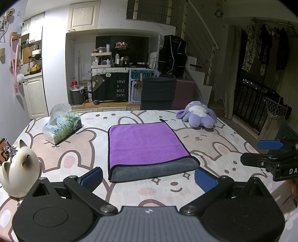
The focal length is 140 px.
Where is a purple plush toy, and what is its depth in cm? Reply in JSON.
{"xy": [198, 117], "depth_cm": 67.9}
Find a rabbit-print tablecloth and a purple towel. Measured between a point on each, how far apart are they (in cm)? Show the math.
Rabbit-print tablecloth: pixel (214, 149), depth ~ 55.8 cm
Purple towel: pixel (145, 141), depth ~ 55.7 cm
Difference in the image plane ~ 30.1 cm
Depth difference = 55.8 - 55.7 = 0.1 cm
Straight-line distance = sqrt(difference in the image plane**2 + depth difference**2) = sqrt(30.1**2 + 0.1**2) = 30.1 cm
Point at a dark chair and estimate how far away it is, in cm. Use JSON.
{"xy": [158, 93], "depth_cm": 141.5}
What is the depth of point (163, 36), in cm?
174.0
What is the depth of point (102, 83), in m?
2.068
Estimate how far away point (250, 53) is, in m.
1.468
